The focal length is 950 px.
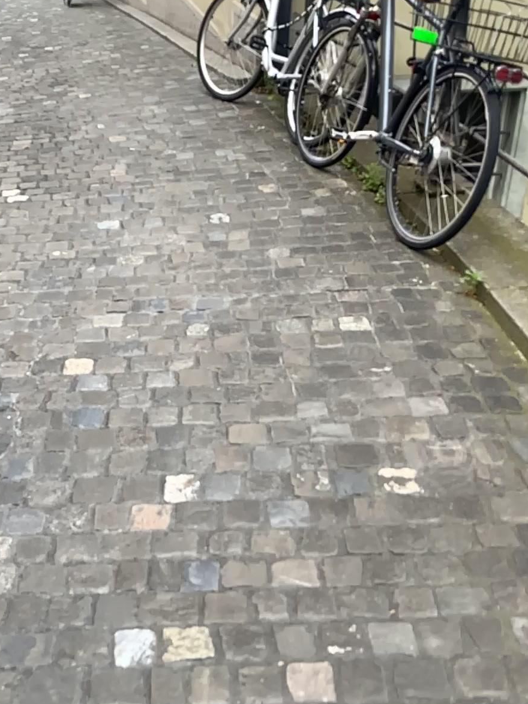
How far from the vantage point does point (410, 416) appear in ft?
8.55

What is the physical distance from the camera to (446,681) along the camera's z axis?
181 centimetres

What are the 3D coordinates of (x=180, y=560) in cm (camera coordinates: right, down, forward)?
(-18, 45, 209)

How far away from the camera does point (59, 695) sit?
5.76 ft

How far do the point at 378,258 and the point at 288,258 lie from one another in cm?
33

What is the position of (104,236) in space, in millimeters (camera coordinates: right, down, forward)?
(-645, -468, 3800)

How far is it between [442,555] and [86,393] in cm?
111

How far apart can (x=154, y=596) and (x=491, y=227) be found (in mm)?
2264

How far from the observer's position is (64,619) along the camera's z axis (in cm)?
193

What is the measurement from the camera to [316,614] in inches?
76.9

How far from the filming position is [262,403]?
2672mm

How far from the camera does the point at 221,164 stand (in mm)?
4607

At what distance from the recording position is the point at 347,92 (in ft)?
14.3

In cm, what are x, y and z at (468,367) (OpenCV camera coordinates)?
(60, 4, 284)

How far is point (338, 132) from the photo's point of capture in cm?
438
